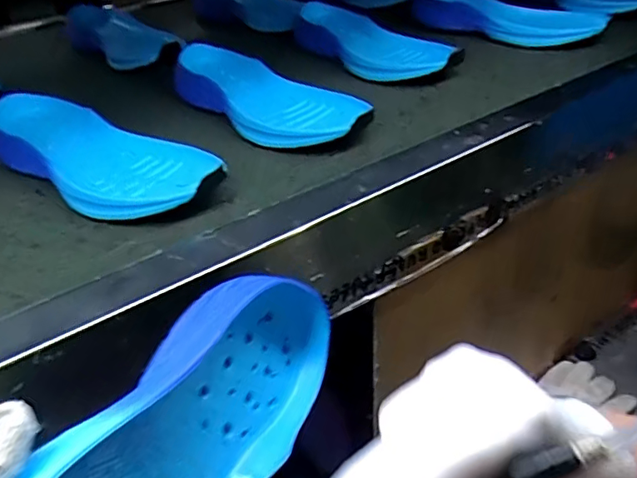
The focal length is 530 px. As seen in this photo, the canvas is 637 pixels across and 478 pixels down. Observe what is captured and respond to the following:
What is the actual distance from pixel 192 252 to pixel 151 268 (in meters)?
0.029

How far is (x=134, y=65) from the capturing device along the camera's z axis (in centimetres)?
65.6

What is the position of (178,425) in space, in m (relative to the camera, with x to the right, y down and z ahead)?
(-0.062, 0.082, 0.233)

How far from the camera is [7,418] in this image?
175 mm

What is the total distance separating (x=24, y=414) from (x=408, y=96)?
1.656 feet

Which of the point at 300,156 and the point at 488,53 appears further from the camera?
the point at 488,53

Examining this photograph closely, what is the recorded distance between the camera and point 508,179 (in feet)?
1.757

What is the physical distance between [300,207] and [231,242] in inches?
2.50

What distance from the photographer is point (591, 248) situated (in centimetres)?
75.2

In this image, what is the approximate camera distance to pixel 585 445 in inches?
7.43

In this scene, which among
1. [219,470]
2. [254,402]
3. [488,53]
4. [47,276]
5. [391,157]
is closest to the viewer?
[219,470]

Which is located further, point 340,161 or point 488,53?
point 488,53

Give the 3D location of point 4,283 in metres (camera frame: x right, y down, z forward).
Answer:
(-0.210, 0.030, 0.351)

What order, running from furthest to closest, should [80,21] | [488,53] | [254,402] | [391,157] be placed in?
[80,21]
[488,53]
[391,157]
[254,402]

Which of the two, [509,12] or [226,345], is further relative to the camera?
[509,12]

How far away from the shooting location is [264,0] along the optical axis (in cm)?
81.4

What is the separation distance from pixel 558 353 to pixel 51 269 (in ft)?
2.377

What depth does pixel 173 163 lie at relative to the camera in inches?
17.26

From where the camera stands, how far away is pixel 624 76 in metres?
0.617

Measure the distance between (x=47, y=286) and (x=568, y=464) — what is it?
0.313 meters

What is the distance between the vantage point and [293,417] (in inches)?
10.92

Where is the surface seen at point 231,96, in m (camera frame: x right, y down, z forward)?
(-0.086, -0.141, 0.522)

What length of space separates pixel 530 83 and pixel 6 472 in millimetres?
605
